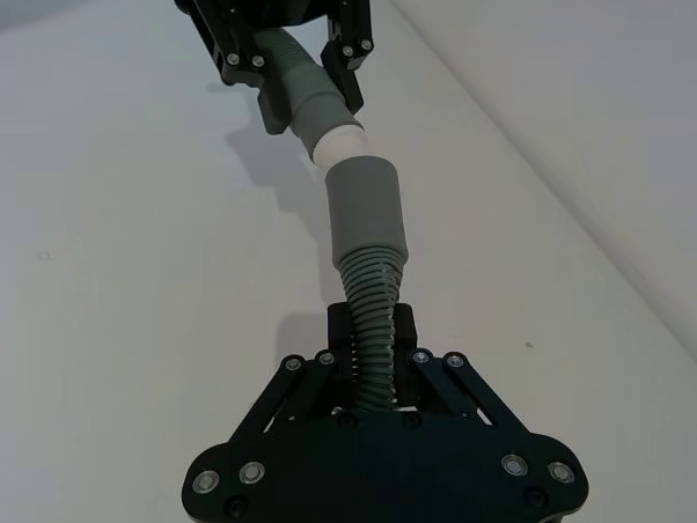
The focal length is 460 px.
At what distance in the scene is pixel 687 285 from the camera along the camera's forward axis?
433 mm

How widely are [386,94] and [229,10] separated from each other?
1.086 feet

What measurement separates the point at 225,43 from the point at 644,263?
443mm

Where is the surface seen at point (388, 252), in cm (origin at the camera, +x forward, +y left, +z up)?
(17.1, -1.5, 0.3)

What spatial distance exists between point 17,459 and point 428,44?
0.602 m

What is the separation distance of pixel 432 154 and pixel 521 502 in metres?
0.401

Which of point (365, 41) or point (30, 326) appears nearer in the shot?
point (365, 41)

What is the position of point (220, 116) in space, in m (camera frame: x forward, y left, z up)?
(0.418, 0.118, 0.134)

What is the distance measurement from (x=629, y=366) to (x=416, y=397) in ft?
0.965

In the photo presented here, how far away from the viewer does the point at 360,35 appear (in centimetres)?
20.8

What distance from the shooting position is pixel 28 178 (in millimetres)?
332

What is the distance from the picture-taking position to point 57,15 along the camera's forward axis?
0.451 m

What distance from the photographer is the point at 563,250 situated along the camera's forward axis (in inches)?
16.69

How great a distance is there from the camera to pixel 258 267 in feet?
1.086

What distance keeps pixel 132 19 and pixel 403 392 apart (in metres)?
0.506

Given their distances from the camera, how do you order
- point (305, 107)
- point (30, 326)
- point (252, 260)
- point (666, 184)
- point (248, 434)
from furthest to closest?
point (666, 184) > point (252, 260) > point (30, 326) > point (305, 107) > point (248, 434)

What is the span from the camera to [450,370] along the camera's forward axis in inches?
5.76

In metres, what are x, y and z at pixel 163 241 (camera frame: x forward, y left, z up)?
(0.326, 0.132, 0.014)

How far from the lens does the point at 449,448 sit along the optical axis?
4.27 inches

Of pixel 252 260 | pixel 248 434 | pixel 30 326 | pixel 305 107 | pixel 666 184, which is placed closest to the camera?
pixel 248 434

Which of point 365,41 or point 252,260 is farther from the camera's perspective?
point 252,260

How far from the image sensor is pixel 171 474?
0.777 ft

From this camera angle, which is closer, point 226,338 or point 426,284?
point 226,338
